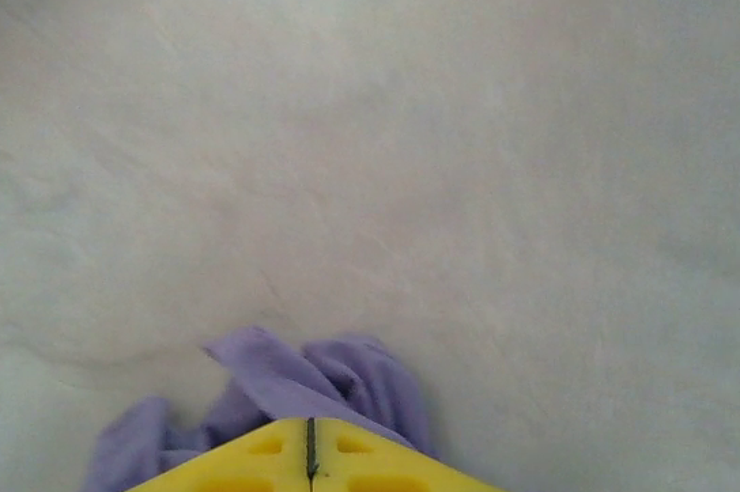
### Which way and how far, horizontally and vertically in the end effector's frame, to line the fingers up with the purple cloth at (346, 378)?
Right: 1.6 centimeters; down: 7.4 centimeters.

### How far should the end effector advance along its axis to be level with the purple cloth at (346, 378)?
Approx. 10.7 centimeters.

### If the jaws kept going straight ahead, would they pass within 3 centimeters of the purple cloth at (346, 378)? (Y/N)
N.

